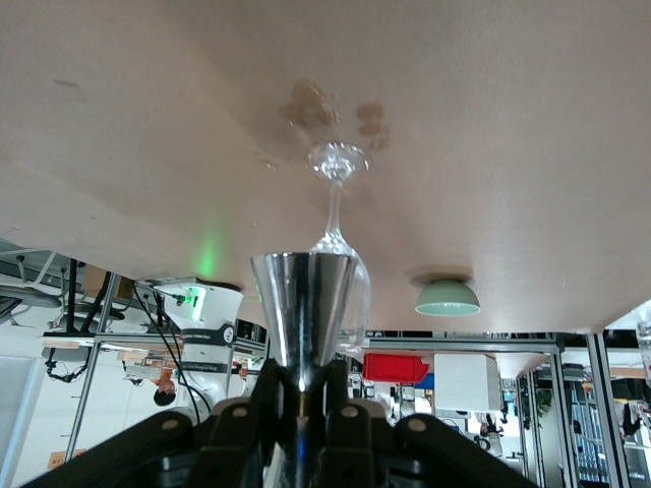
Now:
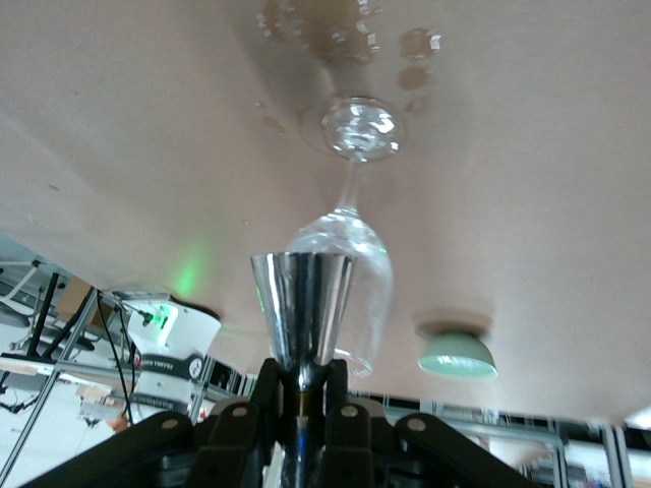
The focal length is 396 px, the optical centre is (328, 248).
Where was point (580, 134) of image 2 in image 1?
[504, 152]
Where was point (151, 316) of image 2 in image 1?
[183, 298]
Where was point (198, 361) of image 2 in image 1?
[230, 329]
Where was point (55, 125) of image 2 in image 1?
[92, 178]
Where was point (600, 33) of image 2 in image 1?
[499, 97]
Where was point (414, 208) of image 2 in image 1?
[389, 205]
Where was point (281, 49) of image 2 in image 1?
[267, 122]
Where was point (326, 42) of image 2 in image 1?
[300, 116]
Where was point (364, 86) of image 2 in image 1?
[334, 137]
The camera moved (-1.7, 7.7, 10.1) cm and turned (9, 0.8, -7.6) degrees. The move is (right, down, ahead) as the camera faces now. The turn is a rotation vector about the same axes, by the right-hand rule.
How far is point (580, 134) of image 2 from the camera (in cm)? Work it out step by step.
Match in image 1: (504, 152)
Lens distortion: small
Without the rotation = (504, 152) rotated by (-9, -0.8, 7.6) degrees = (501, 239)
Disparity in y = 239 - 134 = 105 px
Pixels from centre = 239 - 248 = -9 px
Depth = (focal length * move down - pixels from centre * move ahead) / disparity = (396 * 7.7 - (-9) * 10.1) / 105 = (3049.2 - (-90.9)) / 105 = 3140.1 / 105 = 29.9 cm
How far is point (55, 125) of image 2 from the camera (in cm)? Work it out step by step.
Match in image 1: (92, 178)
Lens distortion: small
Without the rotation = (92, 178) rotated by (-9, -0.8, 7.6) degrees = (97, 210)
Disparity in y = 210 - 125 = 85 px
Pixels from centre = 210 - 248 = -38 px
Depth = (focal length * move down - pixels from centre * move ahead) / disparity = (396 * 7.7 - (-38) * 10.1) / 85 = (3049.2 - (-383.8)) / 85 = 3433 / 85 = 40.4 cm
